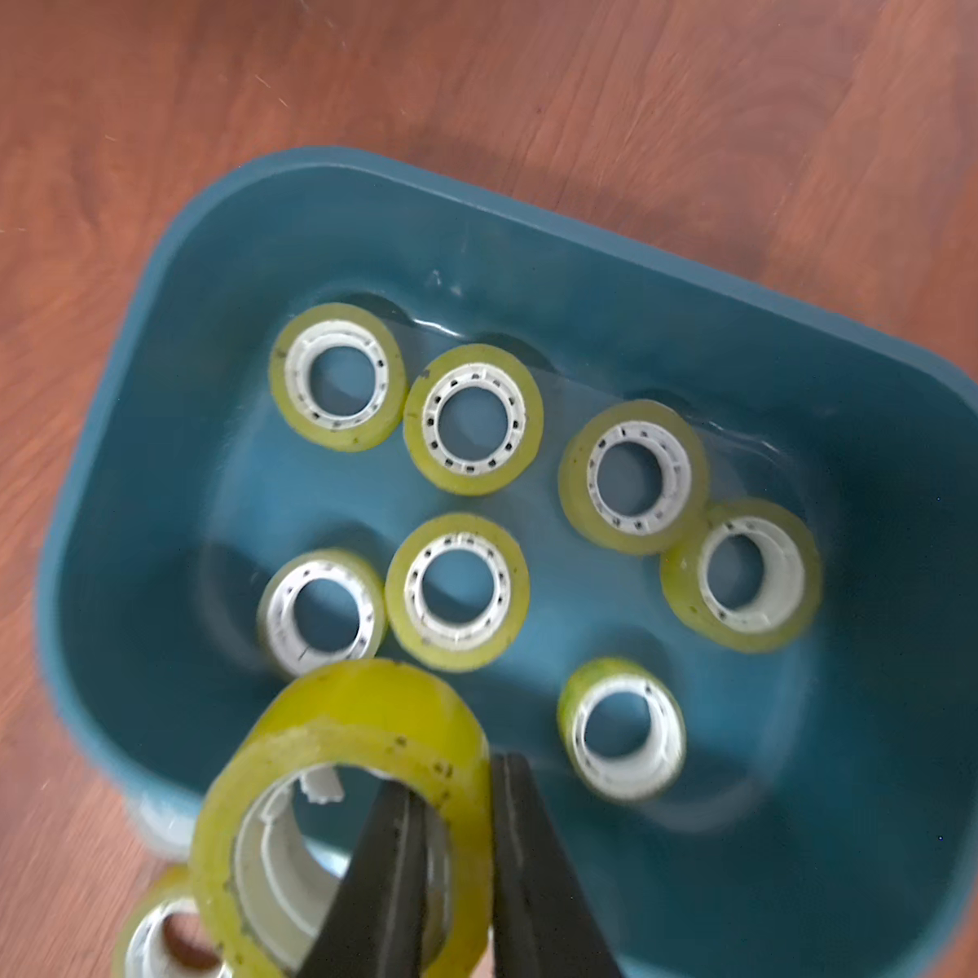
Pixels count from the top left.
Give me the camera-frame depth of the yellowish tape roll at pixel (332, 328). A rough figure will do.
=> 194 millimeters
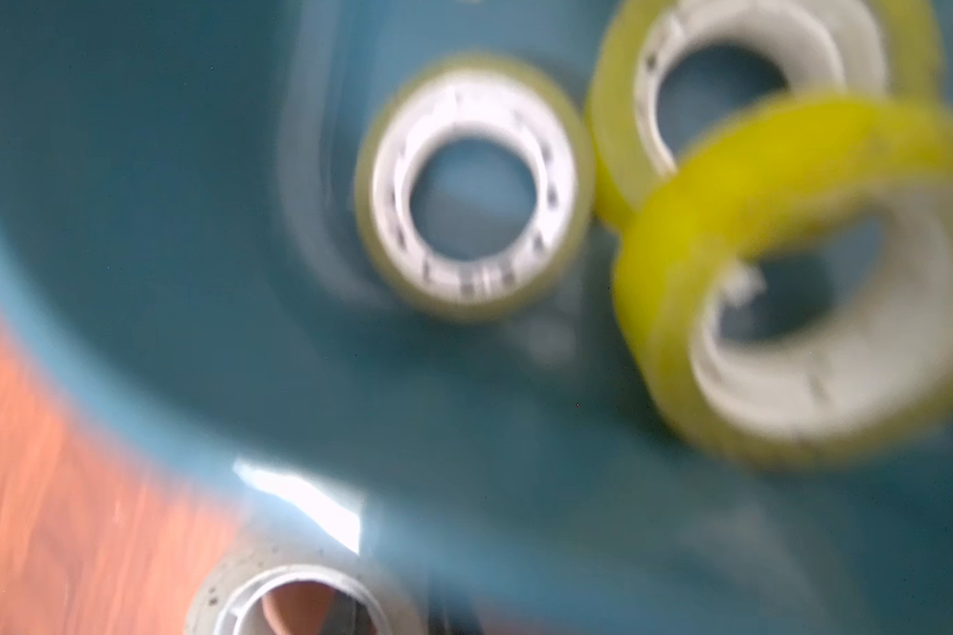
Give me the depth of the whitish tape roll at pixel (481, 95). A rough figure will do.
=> 85 millimeters
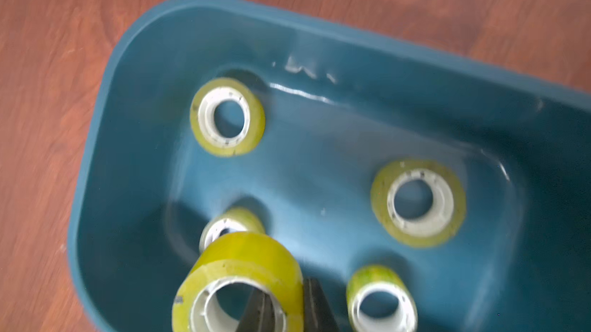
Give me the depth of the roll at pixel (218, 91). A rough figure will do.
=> 156 millimeters
